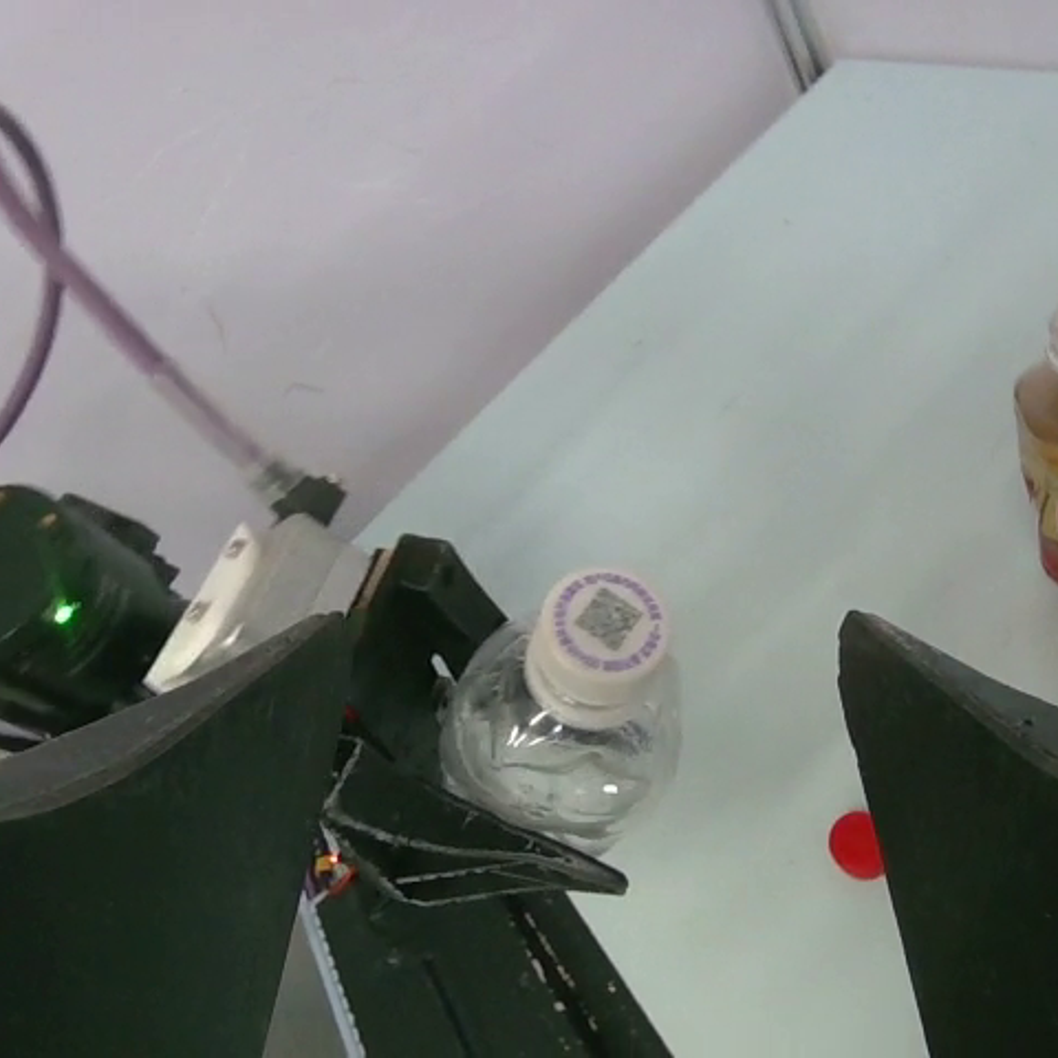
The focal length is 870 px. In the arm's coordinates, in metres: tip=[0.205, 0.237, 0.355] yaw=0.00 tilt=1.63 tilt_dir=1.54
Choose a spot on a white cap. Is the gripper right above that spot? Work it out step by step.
White cap: pixel (596, 649)
Spot straight below the gripper: (981, 1040)
Gap right in the image ≈ -0.015 m
Gap up in the image ≈ 0.019 m
Image right, in the arm's axes = (cos(yaw), sin(yaw)) = (cos(0.00), sin(0.00)) = (1.000, 0.000)
Image up, in the arm's axes = (-sin(yaw), cos(yaw)) = (0.000, 1.000)
Move = gap right × image right + gap up × image up = -0.015 × (1.000, 0.000) + 0.019 × (0.000, 1.000) = (-0.015, 0.019) m
Goal = tip + move = (0.205, 0.237) + (-0.015, 0.019) = (0.190, 0.256) m
Distance to move = √((-0.015)² + 0.019²) = 0.024 m
Lined up (within 0.02 m)? 0.024 ≥ 0.02, so no
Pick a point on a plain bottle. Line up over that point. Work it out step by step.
Plain bottle: pixel (560, 728)
Spot straight below the gripper: (981, 1040)
Gap right in the image ≈ -0.041 m
Gap up in the image ≈ 0.021 m
Image right, in the arm's axes = (cos(yaw), sin(yaw)) = (cos(0.00), sin(0.00)) = (1.000, 0.000)
Image up, in the arm's axes = (-sin(yaw), cos(yaw)) = (0.000, 1.000)
Move = gap right × image right + gap up × image up = -0.041 × (1.000, 0.000) + 0.021 × (0.000, 1.000) = (-0.041, 0.021) m
Goal = tip + move = (0.205, 0.237) + (-0.041, 0.021) = (0.164, 0.258) m
Distance to move = √((-0.041)² + 0.021²) = 0.046 m
Lined up already (within 0.02 m)? 0.046 ≥ 0.02, so no
